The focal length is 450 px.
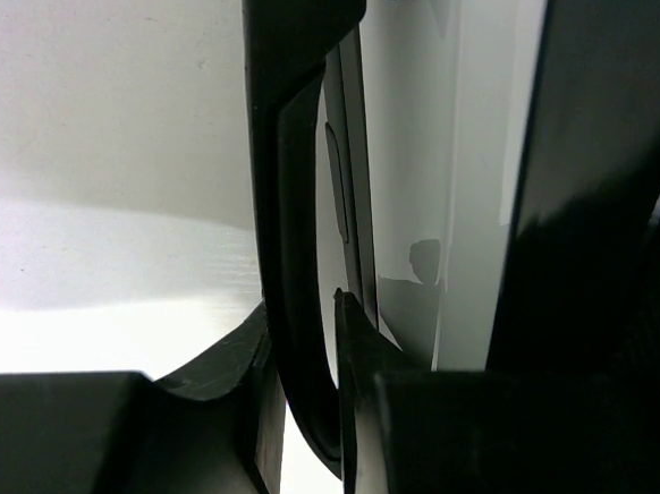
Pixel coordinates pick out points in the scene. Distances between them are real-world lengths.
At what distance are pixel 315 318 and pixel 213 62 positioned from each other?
74mm

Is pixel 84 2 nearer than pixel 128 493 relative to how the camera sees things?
No

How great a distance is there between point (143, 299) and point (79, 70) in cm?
8.1

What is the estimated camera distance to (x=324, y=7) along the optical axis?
0.063 meters

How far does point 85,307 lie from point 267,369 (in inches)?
4.01

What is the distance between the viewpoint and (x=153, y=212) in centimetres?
13.9

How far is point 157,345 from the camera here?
17.5cm

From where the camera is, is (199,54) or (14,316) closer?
(199,54)

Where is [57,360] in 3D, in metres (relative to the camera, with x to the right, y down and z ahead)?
(-0.104, 0.043, 0.164)

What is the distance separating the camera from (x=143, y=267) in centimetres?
15.1

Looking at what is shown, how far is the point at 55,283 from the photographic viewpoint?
143 mm

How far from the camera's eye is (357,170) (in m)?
0.139

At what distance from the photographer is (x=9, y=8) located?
0.317ft

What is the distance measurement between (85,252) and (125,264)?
1.3 cm

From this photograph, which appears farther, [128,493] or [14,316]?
[14,316]

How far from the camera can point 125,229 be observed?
0.457ft

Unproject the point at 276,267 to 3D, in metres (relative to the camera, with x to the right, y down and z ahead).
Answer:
(-0.011, 0.004, 0.085)

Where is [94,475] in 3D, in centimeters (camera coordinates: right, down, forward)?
(-1.7, 1.6, 3.1)

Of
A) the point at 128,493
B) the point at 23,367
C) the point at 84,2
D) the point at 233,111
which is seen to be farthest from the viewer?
the point at 23,367

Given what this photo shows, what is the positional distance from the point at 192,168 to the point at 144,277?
46mm

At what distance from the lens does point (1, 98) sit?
107 millimetres

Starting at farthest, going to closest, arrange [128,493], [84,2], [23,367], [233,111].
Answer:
[23,367]
[233,111]
[84,2]
[128,493]

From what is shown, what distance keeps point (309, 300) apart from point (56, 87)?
84 mm
